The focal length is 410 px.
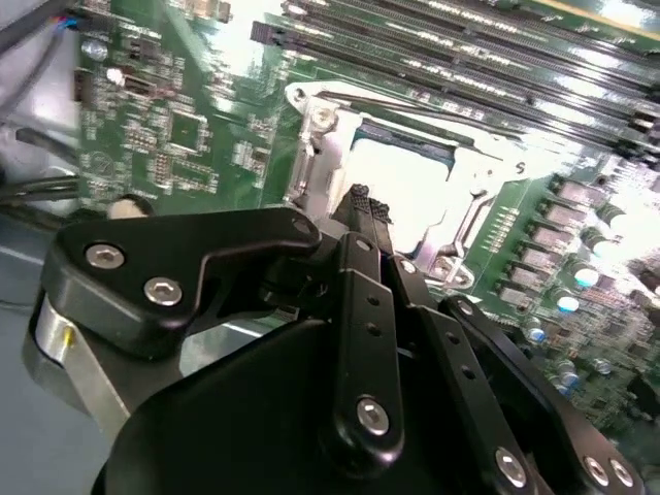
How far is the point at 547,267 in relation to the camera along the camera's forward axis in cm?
18.0

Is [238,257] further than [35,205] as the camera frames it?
No

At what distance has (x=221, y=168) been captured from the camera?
18.4 cm

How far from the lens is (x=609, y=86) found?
14.5 centimetres

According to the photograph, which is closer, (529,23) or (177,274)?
(177,274)

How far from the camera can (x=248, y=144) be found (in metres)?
0.177

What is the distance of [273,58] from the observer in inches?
6.31

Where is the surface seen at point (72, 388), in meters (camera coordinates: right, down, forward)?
(-0.048, 0.027, 0.076)

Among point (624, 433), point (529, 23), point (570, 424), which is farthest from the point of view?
point (624, 433)

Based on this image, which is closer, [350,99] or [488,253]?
[350,99]

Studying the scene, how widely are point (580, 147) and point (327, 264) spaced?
11.4 cm

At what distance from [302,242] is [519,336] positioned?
0.132 m

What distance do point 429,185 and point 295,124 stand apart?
61 mm

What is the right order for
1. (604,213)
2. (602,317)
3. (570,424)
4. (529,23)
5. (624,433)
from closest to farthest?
1. (570,424)
2. (529,23)
3. (604,213)
4. (602,317)
5. (624,433)

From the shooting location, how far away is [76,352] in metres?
0.070

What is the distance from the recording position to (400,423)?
6.4cm

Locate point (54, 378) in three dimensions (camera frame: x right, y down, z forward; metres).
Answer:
(-0.052, 0.026, 0.077)

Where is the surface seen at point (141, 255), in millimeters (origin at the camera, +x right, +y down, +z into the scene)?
(-35, 2, 76)

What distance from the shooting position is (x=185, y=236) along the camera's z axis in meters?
0.087

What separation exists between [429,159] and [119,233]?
12.0cm

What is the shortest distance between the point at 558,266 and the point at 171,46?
7.42 inches

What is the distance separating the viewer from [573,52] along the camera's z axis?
0.142 meters

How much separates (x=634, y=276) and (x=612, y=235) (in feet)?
0.086
